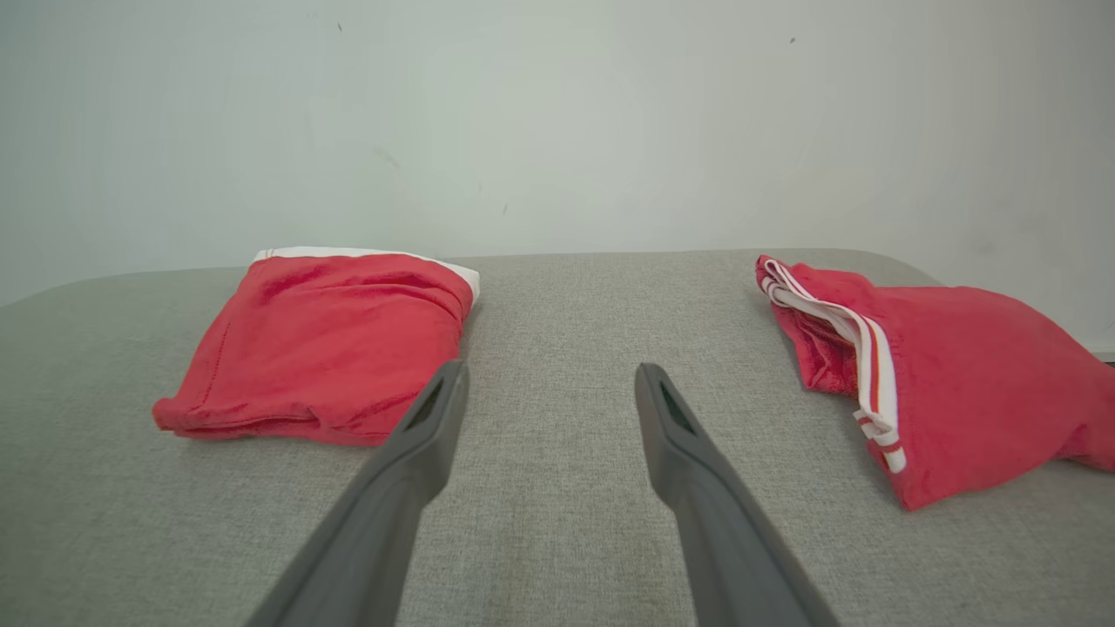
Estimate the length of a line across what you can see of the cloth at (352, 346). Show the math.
True span ~ 15.0 cm
Edge pixels: (201, 341), (457, 350)
Span in the image = sqrt((457 - 201)**2 + (350 - 341)**2) = 256 px
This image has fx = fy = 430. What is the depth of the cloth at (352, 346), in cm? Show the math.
Depth = focal length * true span / span in the image = 430 * 15.0 / 256 = 25.2 cm
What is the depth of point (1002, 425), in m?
0.20
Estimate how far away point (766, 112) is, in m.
0.55
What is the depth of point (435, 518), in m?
0.19
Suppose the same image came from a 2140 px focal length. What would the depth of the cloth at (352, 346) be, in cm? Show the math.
Depth = focal length * true span / span in the image = 2140 * 15.0 / 256 = 125.4 cm
